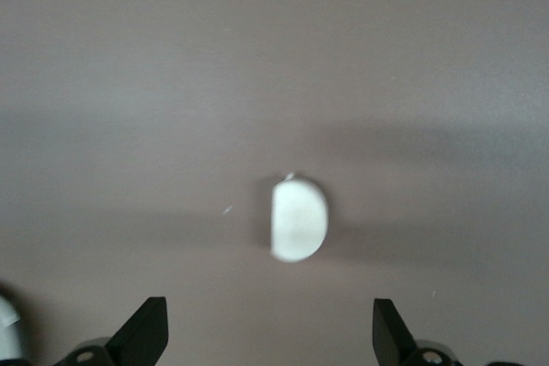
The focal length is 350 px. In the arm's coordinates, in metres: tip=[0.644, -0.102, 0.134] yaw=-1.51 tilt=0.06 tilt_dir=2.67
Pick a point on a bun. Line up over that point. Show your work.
Bun: pixel (298, 218)
Going straight down, the gripper lands at: (283, 244)
Gap right in the picture ≈ 0.013 m
Gap up in the picture ≈ 0.021 m
Picture right, in the arm's axes = (cos(yaw), sin(yaw)) = (cos(-1.51), sin(-1.51)) = (0.061, -0.998)
Picture up, in the arm's axes = (-sin(yaw), cos(yaw)) = (0.998, 0.061)
Move = gap right × picture right + gap up × picture up = 0.013 × (0.061, -0.998) + 0.021 × (0.998, 0.061) = (0.022, -0.012) m
Goal = tip + move = (0.644, -0.102) + (0.022, -0.012) = (0.666, -0.114) m
Distance to move = √(0.022² + (-0.012)²) = 0.025 m
Already lined up (within 0.02 m)? 0.025 ≥ 0.02, so no
